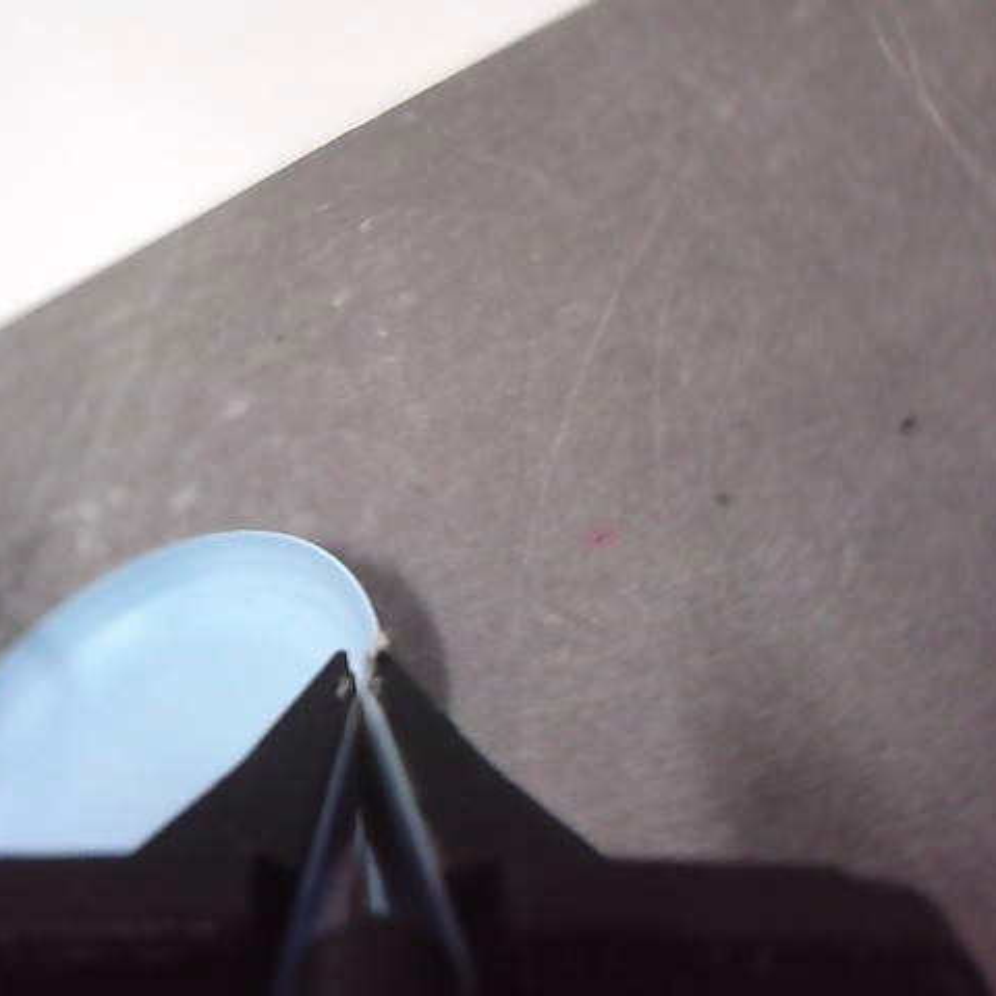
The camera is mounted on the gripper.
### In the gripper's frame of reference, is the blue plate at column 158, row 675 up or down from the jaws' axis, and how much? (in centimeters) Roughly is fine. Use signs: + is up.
-11

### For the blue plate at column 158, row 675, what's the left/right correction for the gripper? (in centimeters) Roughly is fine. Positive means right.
-7

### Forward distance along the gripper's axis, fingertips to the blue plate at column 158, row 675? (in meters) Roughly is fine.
0.18

